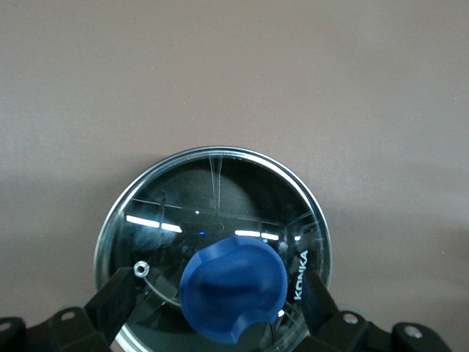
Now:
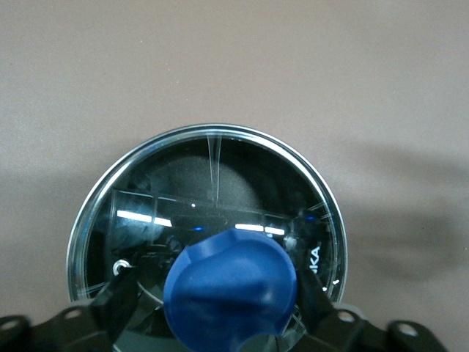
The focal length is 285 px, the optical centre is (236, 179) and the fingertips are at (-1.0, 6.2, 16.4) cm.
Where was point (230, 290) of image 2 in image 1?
[234, 286]
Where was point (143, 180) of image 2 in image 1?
[154, 191]
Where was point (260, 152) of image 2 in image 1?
[257, 168]
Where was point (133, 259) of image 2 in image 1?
[149, 261]
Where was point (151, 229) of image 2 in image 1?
[166, 235]
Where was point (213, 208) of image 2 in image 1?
[215, 216]
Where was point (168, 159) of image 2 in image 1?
[176, 172]
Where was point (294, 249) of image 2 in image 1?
[286, 252]
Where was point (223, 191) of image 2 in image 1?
[224, 201]
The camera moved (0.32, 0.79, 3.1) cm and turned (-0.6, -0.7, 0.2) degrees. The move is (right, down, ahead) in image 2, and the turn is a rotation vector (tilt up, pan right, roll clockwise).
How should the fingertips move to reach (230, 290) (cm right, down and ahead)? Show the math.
Match in image 1: (234, 286)
Lens distortion: small
Corrected for the turn = (234, 286) rotated by (0.6, 0.7, -0.2) degrees = (238, 283)
Shift in x = 238 - 230 = 8 px, too small to triangulate
Estimated depth ~ 12.9 cm
Right of the camera = (x - centre x) * depth / focal length = (230 - 236) * 12.9 / 285 = -0.3 cm
Down from the camera = (y - centre y) * depth / focal length = (290 - 179) * 12.9 / 285 = 5.0 cm
Offset = (right, down, depth) - fingertips = (-0.3, 5.0, 12.9) - (-1.0, 6.2, 16.4) = (0.7, -1.2, -3.5) cm
Between the fingers? maybe
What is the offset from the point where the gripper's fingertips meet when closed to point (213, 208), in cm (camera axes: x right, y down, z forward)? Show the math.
Match in image 1: (215, 216)
Lens distortion: small
Corrected for the turn = (215, 216) rotated by (0.6, 0.7, -0.2) degrees = (219, 213)
Shift in x = 219 - 213 = 6 px, too small to triangulate
Estimated depth ~ 21.0 cm
Right of the camera = (x - centre x) * depth / focal length = (213 - 236) * 21.0 / 285 = -1.7 cm
Down from the camera = (y - centre y) * depth / focal length = (208 - 179) * 21.0 / 285 = 2.1 cm
Offset = (right, down, depth) - fingertips = (-1.7, 2.1, 21.0) - (-1.0, 6.2, 16.4) = (-0.7, -4.1, 4.6) cm
Between the fingers? no
